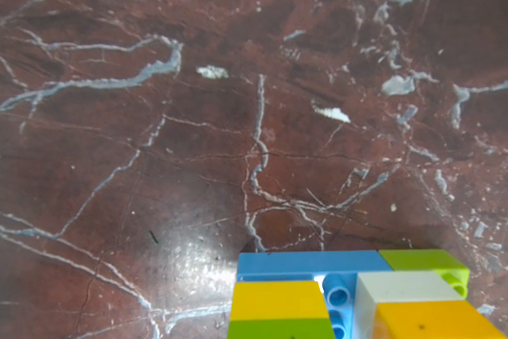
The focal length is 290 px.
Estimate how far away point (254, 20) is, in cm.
10.5
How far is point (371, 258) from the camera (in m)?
0.126
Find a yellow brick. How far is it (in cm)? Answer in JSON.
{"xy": [262, 300], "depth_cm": 9.8}
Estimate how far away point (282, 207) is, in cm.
12.5
